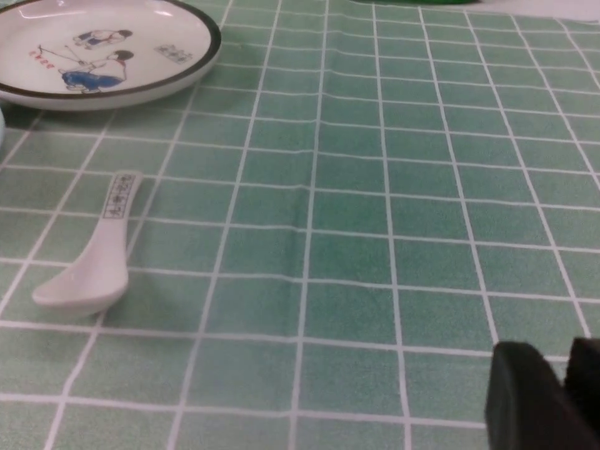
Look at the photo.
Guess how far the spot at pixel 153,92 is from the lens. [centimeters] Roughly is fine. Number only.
40
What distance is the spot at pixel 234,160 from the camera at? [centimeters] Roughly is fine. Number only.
38
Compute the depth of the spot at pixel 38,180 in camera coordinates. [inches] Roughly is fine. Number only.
14
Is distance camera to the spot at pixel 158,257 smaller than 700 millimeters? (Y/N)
Y
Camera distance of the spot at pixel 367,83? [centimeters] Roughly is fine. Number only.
47
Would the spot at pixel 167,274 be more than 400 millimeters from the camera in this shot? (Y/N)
N
